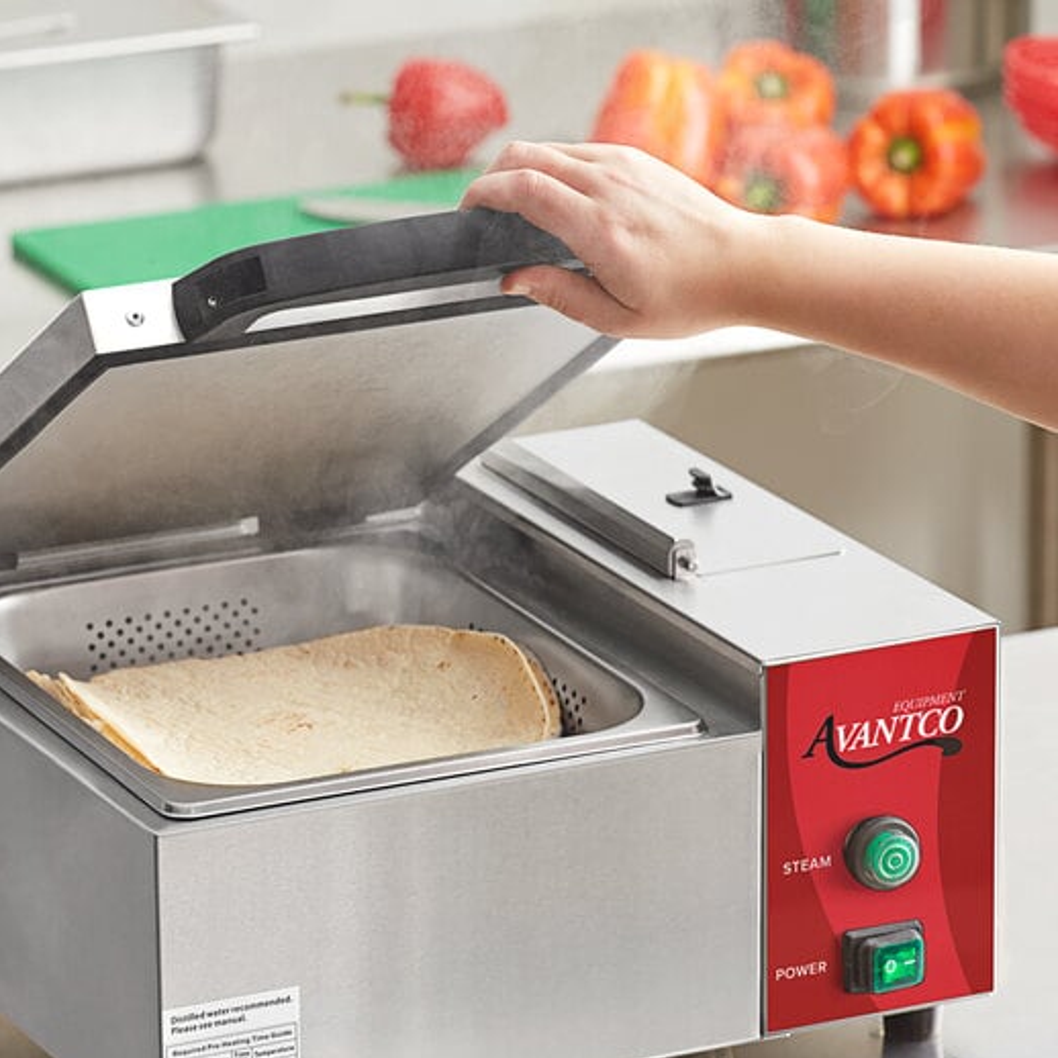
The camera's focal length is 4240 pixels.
the camera and the green cutting board less than 5 m apart?
A: Yes
B: No
=> A
Quick one: the red bell pepper at pixel x=438, y=111 nearer the lens than the black lid handle at pixel x=358, y=266?
A: Yes
B: No
=> B
Distance, the black lid handle at pixel x=358, y=266 to the red bell pepper at pixel x=438, y=111?
A: 1.41 m
B: 0.75 m
C: 2.66 m
=> A
